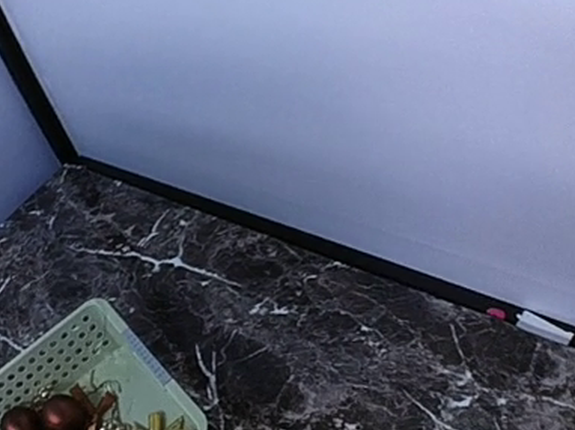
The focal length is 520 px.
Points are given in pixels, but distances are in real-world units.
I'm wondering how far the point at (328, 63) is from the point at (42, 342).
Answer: About 15.5 inches
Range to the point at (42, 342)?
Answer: About 18.8 inches
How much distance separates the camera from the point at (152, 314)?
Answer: About 23.0 inches
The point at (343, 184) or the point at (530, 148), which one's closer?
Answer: The point at (530, 148)
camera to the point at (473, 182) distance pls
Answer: About 17.8 inches
